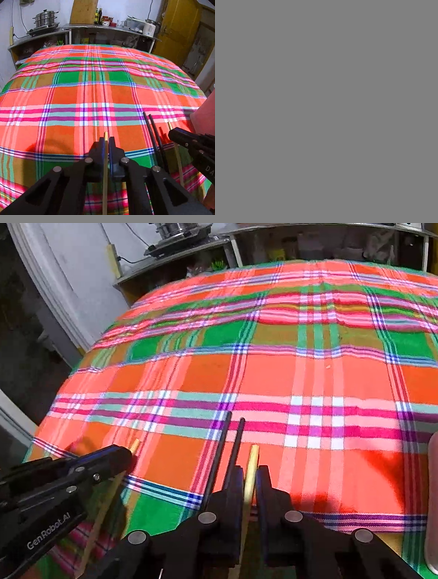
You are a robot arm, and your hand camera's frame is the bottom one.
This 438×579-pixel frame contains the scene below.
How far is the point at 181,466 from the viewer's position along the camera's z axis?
0.513 feet

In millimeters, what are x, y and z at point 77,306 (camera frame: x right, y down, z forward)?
(-764, -504, 960)

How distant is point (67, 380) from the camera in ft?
1.09

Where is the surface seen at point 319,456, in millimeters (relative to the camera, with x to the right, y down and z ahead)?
(62, 34, 127)

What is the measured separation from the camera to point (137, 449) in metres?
0.18

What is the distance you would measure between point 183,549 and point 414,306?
31.0 cm

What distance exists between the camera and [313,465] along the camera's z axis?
12.4 cm

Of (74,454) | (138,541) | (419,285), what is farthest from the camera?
(419,285)

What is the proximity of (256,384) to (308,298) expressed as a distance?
142 millimetres

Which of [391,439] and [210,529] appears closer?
[210,529]

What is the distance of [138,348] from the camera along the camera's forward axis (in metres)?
0.29

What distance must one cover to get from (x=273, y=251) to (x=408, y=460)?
54.95 inches

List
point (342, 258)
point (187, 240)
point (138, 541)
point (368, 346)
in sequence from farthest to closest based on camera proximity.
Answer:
point (342, 258)
point (187, 240)
point (368, 346)
point (138, 541)

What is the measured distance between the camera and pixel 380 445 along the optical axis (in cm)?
11.5

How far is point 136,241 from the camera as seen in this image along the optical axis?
3.939ft

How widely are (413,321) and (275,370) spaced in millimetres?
169

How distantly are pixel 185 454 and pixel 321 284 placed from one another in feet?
0.88

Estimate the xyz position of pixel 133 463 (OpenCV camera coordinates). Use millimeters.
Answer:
(-71, 50, 173)

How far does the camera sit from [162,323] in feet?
1.02

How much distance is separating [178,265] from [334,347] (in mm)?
1268

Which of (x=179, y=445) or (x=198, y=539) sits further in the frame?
(x=179, y=445)

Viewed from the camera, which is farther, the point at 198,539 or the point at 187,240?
the point at 187,240

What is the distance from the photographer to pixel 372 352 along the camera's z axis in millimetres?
159
